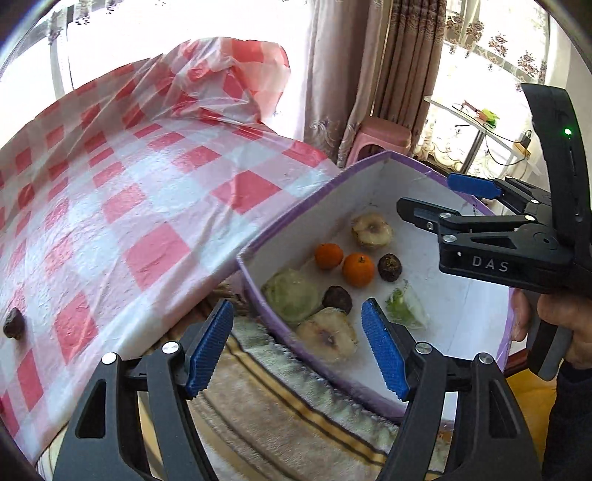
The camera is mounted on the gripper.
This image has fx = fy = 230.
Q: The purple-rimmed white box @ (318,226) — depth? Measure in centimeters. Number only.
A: 28.0
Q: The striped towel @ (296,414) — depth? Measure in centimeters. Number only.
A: 11.0
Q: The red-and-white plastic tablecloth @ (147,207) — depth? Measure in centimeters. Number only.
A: 21.0
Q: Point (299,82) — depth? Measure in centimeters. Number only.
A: 88.5
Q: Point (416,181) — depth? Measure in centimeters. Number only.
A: 32.7
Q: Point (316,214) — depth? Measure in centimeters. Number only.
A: 25.7
